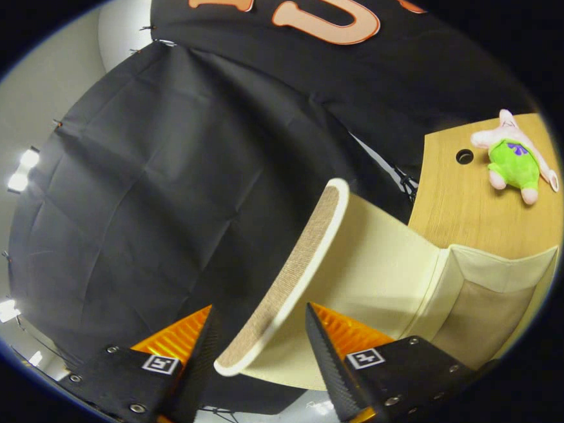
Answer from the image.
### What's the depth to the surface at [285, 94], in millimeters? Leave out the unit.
817

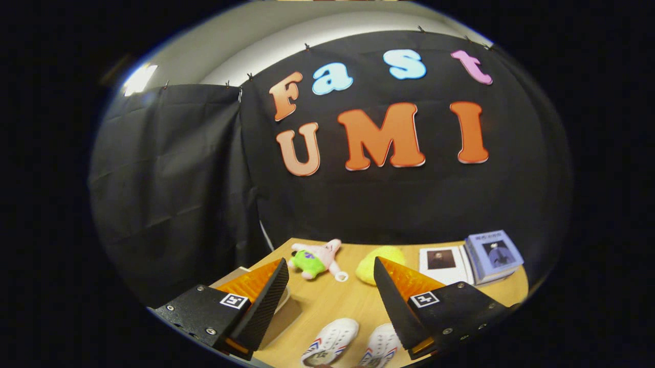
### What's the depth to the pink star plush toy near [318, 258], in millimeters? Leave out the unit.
580

